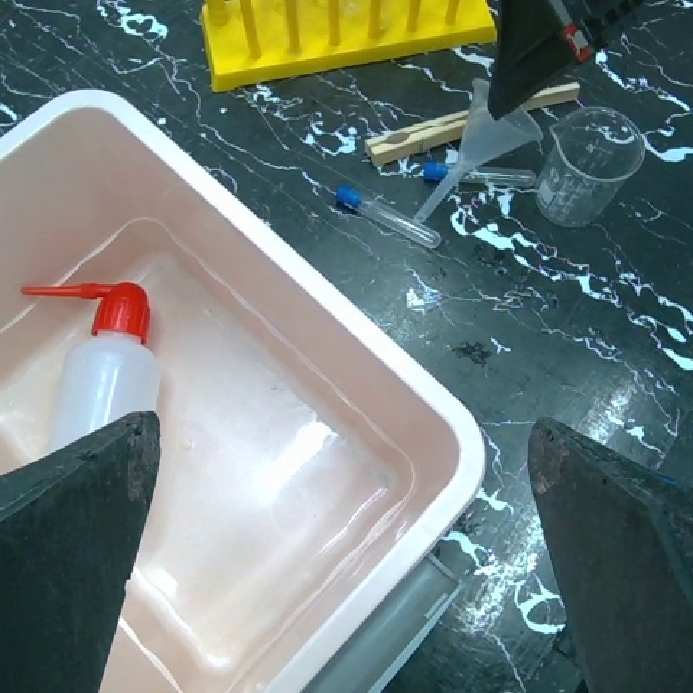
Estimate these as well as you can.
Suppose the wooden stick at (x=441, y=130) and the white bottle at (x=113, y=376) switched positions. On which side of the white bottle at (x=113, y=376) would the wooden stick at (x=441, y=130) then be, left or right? Left
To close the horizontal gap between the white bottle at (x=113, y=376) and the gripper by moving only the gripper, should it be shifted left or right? Left
